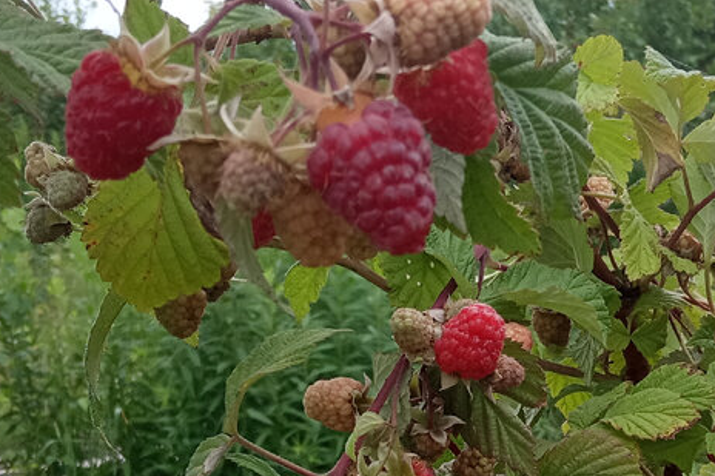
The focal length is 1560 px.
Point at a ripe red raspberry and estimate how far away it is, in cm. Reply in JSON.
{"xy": [378, 176], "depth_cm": 25.1}
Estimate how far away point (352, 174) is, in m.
0.251
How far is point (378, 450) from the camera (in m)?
0.365
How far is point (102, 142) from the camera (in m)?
0.281
